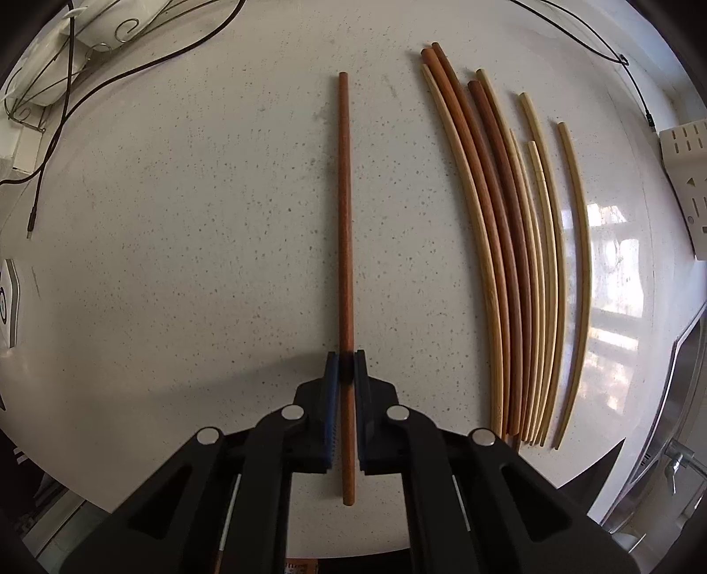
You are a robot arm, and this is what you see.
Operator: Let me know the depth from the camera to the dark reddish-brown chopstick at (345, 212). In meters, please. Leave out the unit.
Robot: 0.119
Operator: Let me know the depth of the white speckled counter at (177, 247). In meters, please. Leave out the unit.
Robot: 0.121
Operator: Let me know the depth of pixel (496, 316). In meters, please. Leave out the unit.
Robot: 0.124
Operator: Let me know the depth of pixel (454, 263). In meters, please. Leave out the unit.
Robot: 0.125
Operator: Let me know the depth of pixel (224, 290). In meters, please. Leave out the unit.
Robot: 0.124
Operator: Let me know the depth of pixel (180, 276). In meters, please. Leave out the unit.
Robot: 0.122
